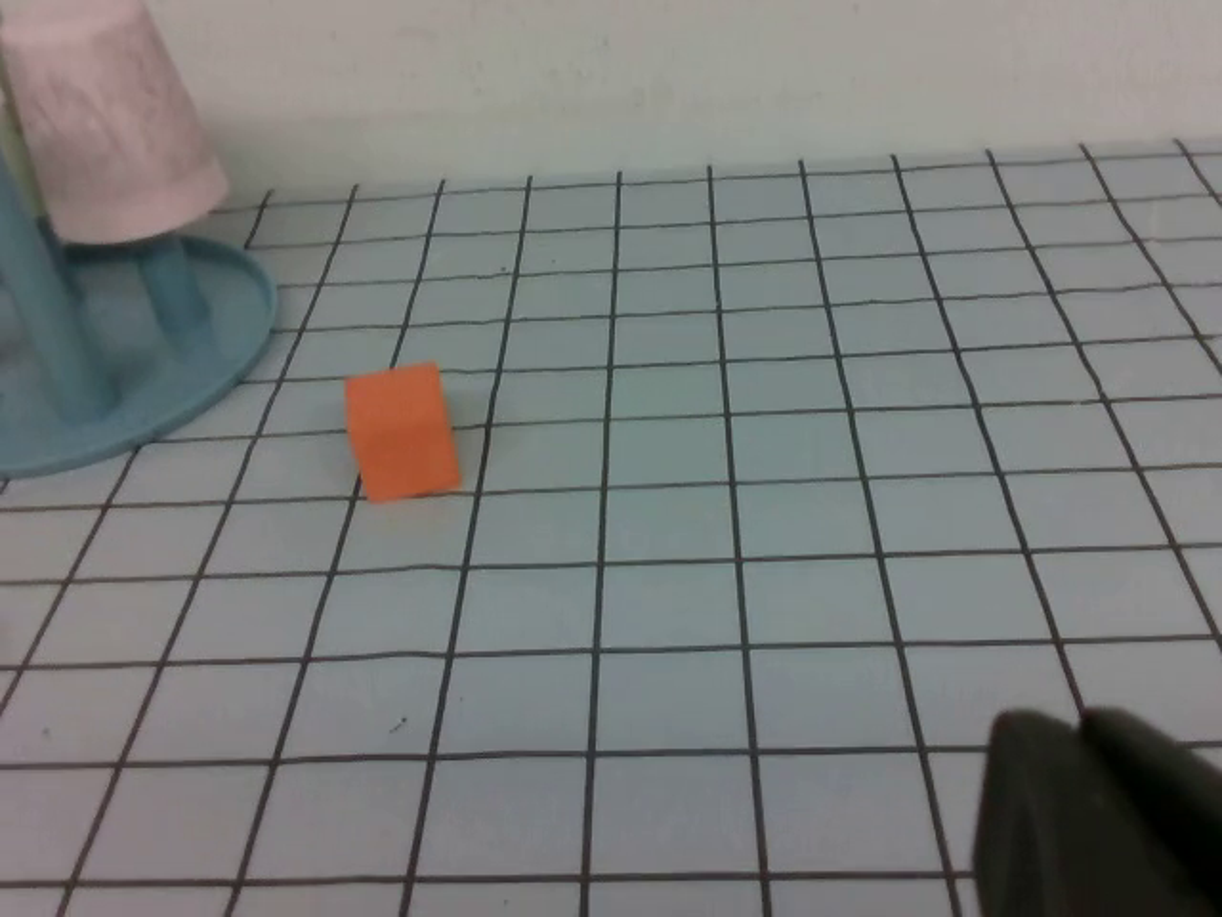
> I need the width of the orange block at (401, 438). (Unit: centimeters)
roughly 3.5 cm
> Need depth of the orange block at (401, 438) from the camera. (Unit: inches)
About 16.7 in.
